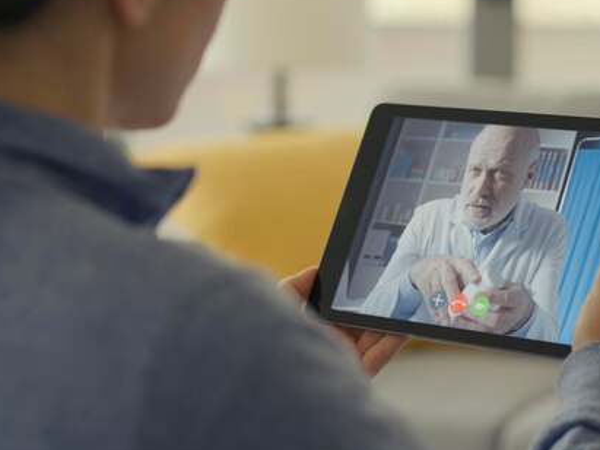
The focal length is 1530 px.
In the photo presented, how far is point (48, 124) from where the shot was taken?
76cm

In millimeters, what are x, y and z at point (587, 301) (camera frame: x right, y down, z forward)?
(202, 54, 1072)

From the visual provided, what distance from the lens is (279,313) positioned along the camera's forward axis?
2.31 feet

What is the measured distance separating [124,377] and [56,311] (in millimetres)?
44

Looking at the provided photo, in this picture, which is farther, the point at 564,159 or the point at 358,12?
the point at 358,12

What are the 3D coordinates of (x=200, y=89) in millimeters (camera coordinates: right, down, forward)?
(-302, -410, 4637)

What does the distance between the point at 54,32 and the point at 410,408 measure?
184 centimetres

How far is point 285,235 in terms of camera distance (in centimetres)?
278

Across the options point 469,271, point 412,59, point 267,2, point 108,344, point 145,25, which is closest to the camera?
point 108,344

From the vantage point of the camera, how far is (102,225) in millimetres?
720

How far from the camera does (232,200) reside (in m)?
2.83

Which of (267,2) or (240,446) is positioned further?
(267,2)

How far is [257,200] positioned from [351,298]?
4.79ft

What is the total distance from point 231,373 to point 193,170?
203 mm

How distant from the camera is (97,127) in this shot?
2.63 feet

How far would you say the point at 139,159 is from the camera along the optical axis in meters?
3.18

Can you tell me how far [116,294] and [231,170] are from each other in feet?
7.18

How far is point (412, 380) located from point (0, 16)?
1987 millimetres

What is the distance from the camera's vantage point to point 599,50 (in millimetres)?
4205

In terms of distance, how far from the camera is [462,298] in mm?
1333

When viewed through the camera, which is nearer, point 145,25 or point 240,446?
point 240,446

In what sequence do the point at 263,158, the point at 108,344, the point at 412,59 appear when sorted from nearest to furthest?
the point at 108,344 → the point at 263,158 → the point at 412,59

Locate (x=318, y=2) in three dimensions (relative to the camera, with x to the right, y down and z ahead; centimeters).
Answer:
(5, -55, 376)
